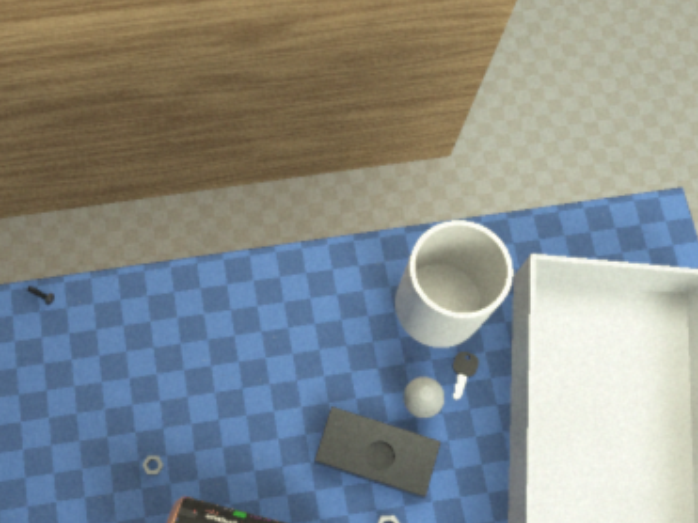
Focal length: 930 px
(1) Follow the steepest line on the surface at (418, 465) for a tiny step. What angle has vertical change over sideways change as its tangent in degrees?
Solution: ~0 degrees
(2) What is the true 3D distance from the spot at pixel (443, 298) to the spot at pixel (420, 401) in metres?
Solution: ~0.092 meters
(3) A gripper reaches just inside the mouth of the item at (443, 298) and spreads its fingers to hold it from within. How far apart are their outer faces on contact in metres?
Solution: ~0.064 meters
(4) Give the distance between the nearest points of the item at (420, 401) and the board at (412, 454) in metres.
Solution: ~0.012 meters
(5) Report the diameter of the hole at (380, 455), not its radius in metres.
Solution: ~0.021 meters
